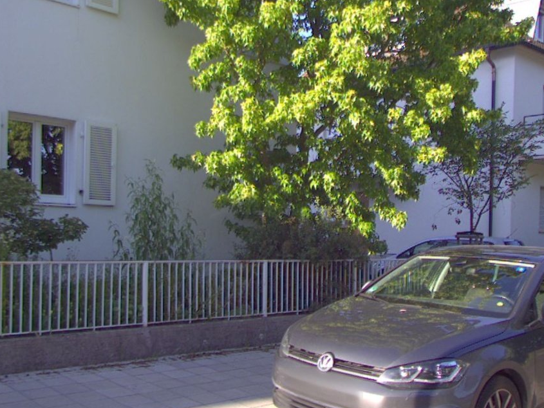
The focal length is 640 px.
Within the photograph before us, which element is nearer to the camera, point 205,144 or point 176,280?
point 176,280

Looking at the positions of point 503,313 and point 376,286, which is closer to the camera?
point 503,313

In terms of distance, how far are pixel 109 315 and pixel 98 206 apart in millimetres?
3060

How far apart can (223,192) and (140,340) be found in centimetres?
312

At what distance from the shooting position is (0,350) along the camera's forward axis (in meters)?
6.04

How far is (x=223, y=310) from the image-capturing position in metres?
9.39

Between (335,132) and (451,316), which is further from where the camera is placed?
(335,132)

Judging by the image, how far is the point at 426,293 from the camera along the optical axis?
537 centimetres

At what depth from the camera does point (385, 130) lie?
947 centimetres

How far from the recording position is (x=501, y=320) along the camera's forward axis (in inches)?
179

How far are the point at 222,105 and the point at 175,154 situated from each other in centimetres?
173

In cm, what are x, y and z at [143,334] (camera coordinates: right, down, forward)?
(-148, 144, 720)

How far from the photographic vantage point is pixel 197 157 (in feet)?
32.0

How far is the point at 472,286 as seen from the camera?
251 inches

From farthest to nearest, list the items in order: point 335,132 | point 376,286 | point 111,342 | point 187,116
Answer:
point 187,116 > point 335,132 > point 111,342 > point 376,286

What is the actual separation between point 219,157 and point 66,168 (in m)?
2.41

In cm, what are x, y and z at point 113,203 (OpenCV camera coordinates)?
(-250, -1, 994)

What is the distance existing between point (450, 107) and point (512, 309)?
6296 millimetres

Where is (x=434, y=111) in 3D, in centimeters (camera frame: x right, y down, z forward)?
(226, -124, 920)

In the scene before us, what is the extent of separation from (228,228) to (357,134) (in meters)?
3.01

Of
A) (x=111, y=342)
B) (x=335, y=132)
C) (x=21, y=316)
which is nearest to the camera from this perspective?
(x=21, y=316)

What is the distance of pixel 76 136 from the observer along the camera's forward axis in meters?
9.60

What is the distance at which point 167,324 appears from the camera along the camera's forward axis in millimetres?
7437
